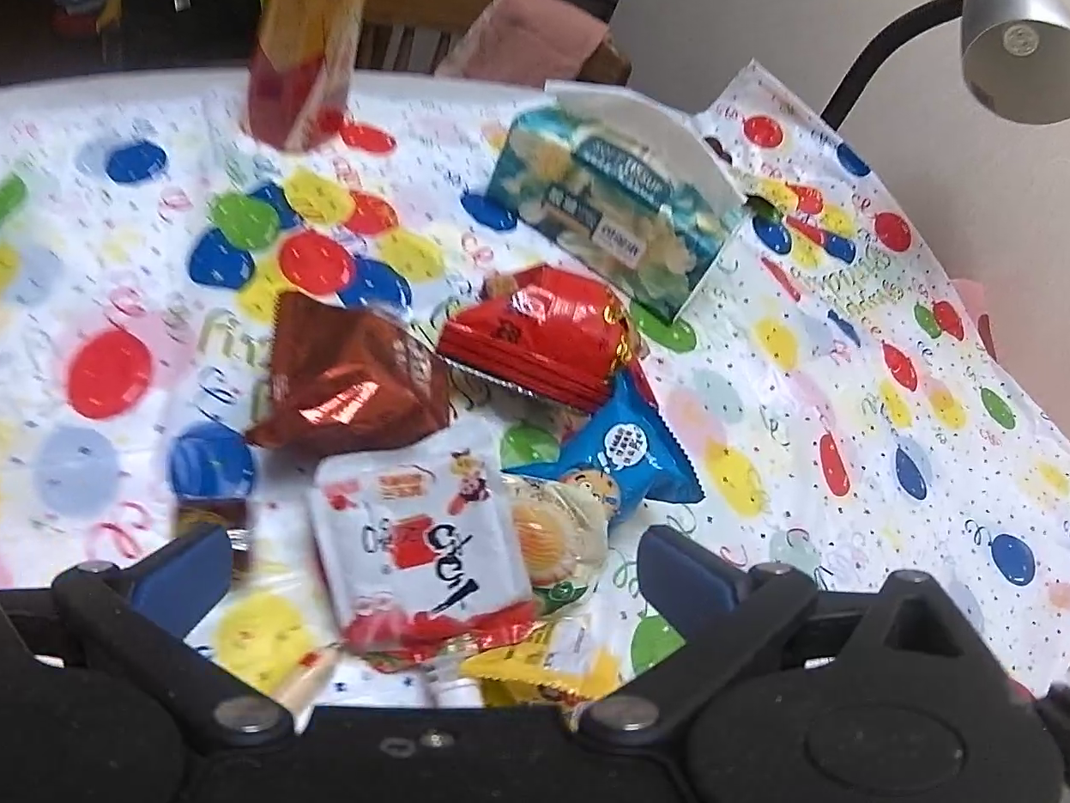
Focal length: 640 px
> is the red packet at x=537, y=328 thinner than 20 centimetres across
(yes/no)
Yes.
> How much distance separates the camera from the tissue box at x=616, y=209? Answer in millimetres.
377
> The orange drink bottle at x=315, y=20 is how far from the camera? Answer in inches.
13.6
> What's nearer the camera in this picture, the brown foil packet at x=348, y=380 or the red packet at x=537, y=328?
brown foil packet
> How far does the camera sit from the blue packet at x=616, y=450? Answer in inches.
10.2
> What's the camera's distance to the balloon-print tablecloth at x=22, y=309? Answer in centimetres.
27.3
